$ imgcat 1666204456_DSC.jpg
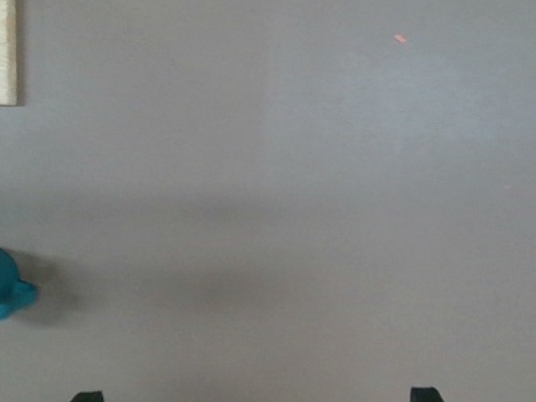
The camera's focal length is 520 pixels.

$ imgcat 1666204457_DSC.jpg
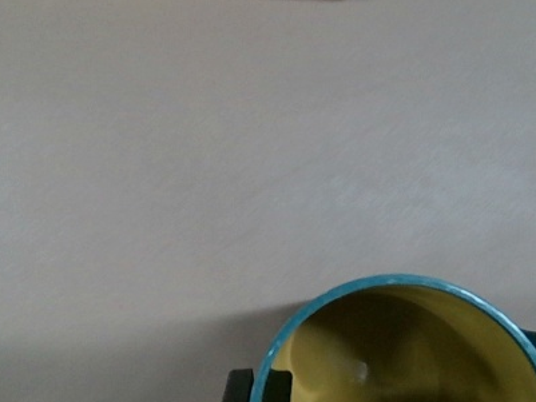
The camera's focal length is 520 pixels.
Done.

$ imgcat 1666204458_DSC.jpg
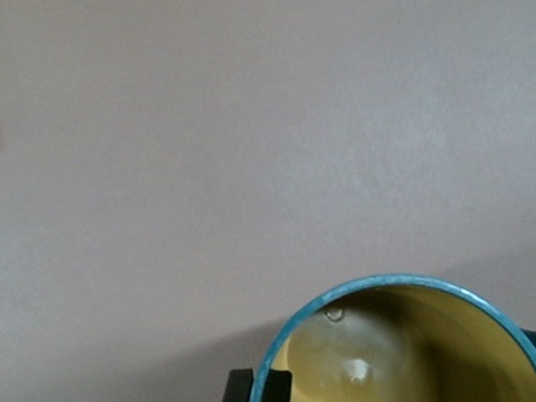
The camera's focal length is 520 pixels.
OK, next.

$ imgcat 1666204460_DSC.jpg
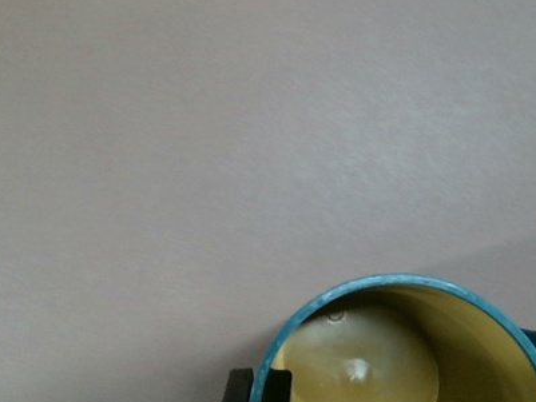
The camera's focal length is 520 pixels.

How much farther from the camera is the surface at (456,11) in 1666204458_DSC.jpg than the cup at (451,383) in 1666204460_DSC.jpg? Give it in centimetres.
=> 12.2 centimetres
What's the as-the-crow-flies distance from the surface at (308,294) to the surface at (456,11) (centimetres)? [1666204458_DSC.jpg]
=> 20.1 centimetres
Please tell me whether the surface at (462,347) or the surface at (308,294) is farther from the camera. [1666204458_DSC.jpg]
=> the surface at (308,294)
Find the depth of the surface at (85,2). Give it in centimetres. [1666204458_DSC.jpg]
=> 32.6 centimetres
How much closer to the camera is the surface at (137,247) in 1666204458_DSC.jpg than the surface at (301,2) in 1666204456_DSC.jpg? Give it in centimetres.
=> 22.9 centimetres
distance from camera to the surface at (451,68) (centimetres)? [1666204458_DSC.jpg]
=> 31.9 centimetres
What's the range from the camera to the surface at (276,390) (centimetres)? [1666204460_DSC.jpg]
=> 14.4 centimetres
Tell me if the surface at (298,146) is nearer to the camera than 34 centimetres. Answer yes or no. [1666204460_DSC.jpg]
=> yes
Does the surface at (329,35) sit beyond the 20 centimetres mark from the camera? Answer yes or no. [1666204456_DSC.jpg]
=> yes
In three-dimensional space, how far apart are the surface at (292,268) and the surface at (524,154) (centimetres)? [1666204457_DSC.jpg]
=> 13.1 centimetres
